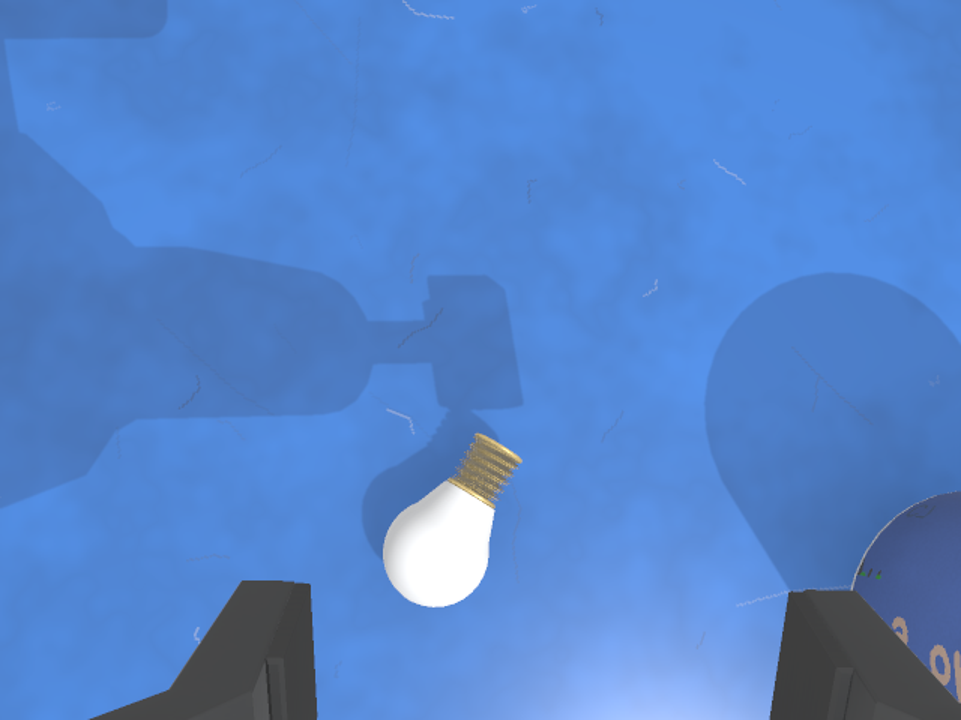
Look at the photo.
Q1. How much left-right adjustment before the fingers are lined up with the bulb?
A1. left: 16 millimetres

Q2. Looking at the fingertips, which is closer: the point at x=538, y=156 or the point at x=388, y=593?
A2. the point at x=388, y=593

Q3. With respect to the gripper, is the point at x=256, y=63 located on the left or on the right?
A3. left

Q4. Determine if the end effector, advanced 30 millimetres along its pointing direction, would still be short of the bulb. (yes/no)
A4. yes

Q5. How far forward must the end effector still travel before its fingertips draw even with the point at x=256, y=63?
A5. 141 millimetres

